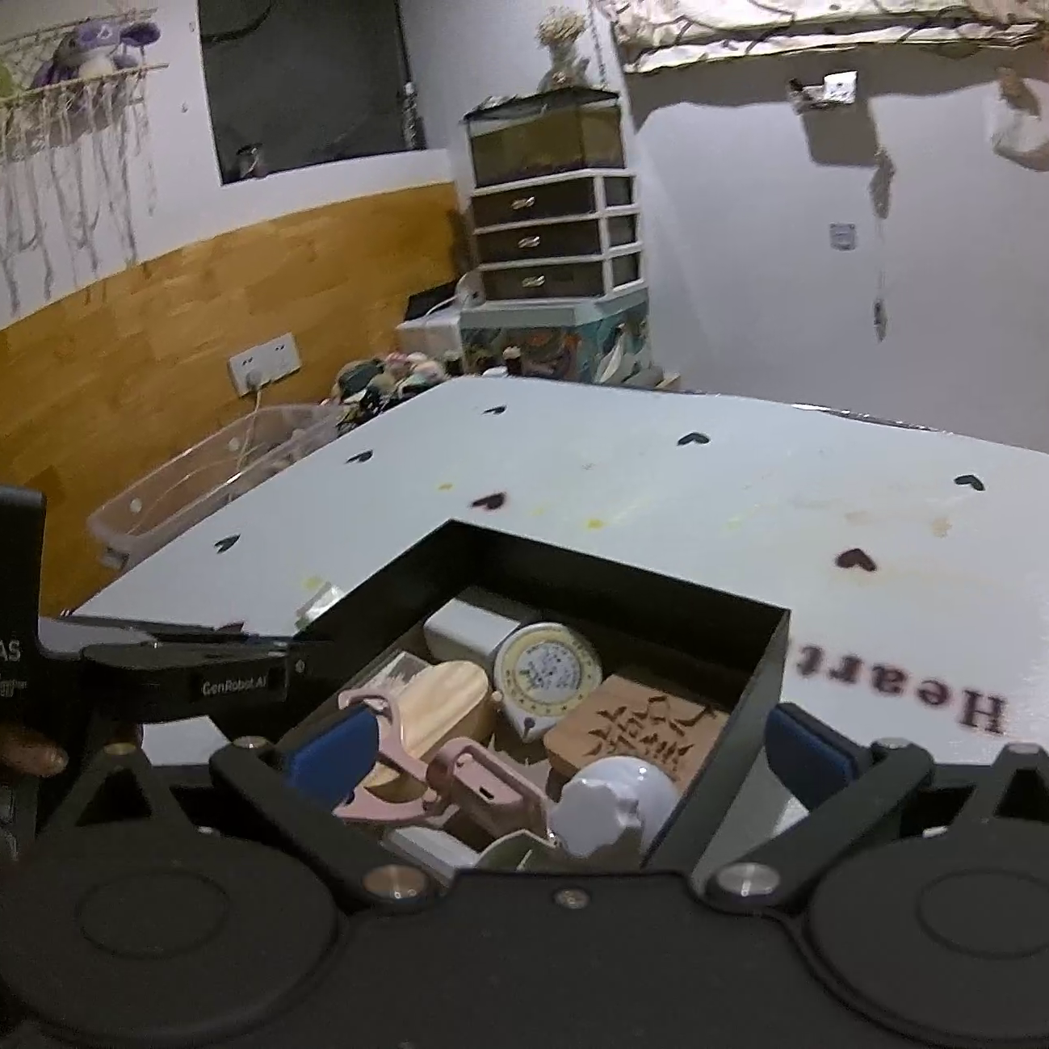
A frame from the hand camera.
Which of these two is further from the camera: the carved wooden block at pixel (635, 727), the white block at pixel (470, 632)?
The white block.
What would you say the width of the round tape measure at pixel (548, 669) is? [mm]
52 millimeters.
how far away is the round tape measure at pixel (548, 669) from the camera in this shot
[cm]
28.4 centimeters.
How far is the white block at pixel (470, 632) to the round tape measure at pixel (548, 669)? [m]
0.052 meters.
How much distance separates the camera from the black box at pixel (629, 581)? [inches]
11.0 inches.
